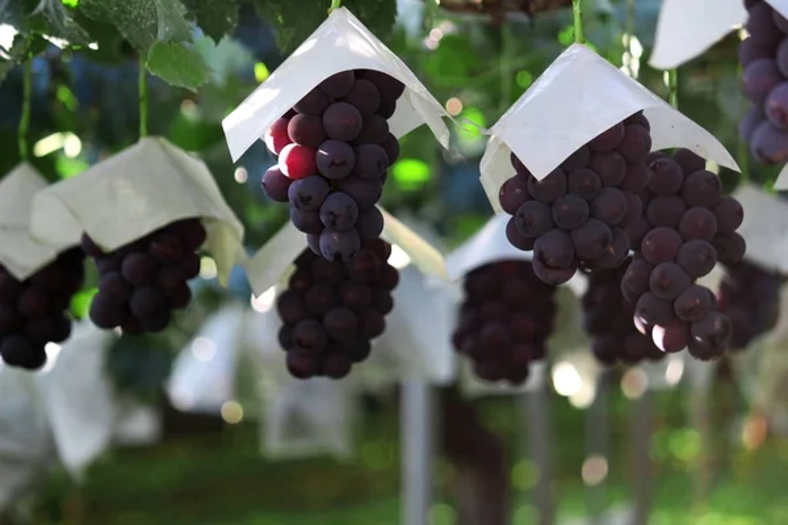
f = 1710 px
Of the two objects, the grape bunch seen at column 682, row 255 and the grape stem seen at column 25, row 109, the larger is the grape bunch.
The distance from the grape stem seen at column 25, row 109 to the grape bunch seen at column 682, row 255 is three feet.
